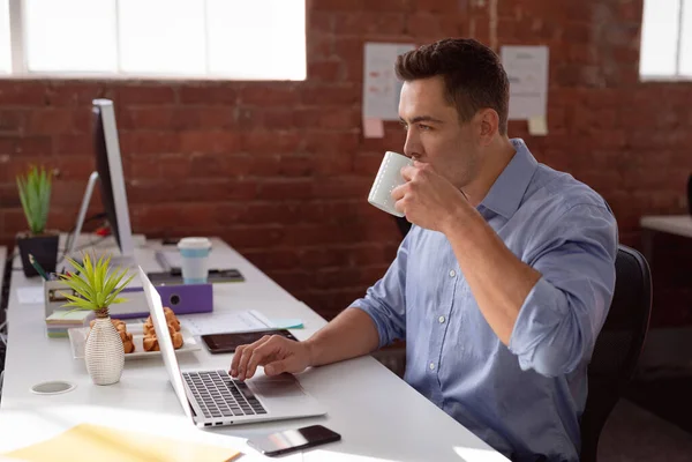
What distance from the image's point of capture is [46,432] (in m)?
1.24

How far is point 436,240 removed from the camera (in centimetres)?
172

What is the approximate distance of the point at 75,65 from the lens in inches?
124

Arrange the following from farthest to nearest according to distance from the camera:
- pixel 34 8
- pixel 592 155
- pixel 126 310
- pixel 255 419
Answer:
pixel 592 155 > pixel 34 8 > pixel 126 310 > pixel 255 419

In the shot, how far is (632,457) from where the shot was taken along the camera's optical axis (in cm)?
293

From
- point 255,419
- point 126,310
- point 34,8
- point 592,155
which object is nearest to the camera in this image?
point 255,419

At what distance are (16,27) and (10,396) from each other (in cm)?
208

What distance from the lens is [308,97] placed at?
3.31 meters

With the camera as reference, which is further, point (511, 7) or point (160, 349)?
point (511, 7)

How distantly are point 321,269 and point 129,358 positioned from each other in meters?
1.85

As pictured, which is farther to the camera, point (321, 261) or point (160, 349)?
point (321, 261)

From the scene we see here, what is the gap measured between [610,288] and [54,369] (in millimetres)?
1014

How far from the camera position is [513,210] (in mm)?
1548

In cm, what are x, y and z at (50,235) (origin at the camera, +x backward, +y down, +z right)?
(-254, 1, -91)

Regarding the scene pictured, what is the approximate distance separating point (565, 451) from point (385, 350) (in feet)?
6.83

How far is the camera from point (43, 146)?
10.1ft

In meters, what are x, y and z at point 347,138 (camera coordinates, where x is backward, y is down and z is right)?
(-3.37, -0.38, 0.01)

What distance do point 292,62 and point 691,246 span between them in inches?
77.6

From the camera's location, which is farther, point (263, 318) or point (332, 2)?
point (332, 2)

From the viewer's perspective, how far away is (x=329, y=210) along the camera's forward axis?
11.1ft

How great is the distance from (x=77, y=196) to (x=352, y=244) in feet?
3.61

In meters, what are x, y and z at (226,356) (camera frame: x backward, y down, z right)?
(-1.65, 0.25, -0.24)

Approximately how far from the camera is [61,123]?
3066mm
